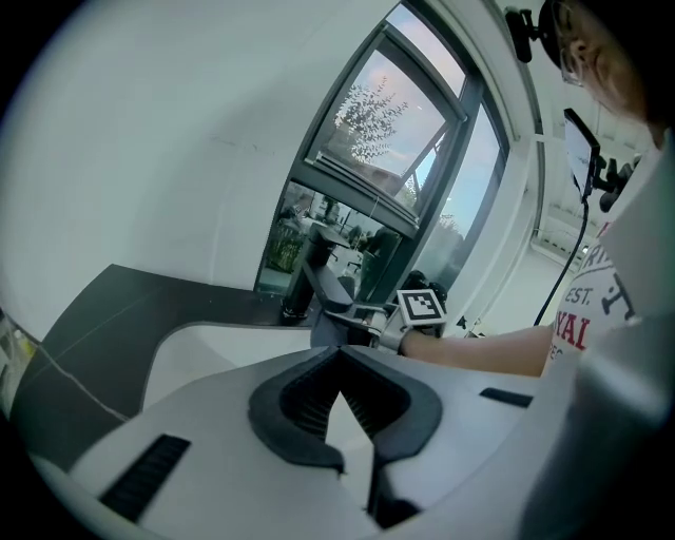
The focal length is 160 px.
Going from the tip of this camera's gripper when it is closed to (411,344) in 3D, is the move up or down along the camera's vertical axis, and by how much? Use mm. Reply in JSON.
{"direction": "down", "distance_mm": 51}

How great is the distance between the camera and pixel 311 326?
12.12 inches

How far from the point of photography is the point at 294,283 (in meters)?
0.289

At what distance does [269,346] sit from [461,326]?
2446mm

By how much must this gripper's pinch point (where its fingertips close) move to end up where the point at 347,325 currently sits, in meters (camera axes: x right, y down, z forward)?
(0.006, 0.038, 0.134)

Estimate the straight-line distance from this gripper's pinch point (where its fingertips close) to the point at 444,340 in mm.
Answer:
167

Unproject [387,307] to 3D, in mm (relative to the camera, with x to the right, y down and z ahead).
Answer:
(77, 62, 239)

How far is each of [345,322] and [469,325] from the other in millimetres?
2598

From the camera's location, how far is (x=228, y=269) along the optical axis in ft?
0.977

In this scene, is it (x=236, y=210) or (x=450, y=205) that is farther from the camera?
(x=450, y=205)

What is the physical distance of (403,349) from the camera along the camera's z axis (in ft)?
0.644

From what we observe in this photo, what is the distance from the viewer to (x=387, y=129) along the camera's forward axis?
1.863ft

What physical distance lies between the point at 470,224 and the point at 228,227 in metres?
1.769

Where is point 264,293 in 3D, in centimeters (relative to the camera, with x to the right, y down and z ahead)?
(-16.2, 5.6, 32.8)

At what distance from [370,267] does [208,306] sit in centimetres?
92.7

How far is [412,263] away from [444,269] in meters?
0.781

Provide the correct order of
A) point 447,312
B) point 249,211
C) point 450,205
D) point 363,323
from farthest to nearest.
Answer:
point 447,312 → point 450,205 → point 249,211 → point 363,323

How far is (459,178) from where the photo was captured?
90.6 cm

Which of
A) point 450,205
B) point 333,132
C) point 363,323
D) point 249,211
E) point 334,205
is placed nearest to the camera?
point 363,323

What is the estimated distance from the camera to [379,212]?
71.0cm

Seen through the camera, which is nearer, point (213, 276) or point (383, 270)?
point (213, 276)

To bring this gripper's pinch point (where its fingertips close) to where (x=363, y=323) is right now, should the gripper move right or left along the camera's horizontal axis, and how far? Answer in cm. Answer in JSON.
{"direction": "right", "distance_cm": 3.0}

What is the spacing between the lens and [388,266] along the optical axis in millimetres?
1008

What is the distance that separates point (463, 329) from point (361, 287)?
1.833 m

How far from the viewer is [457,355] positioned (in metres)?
0.166

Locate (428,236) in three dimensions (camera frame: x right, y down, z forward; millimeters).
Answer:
(541, -188, 874)

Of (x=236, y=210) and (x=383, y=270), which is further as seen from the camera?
(x=383, y=270)
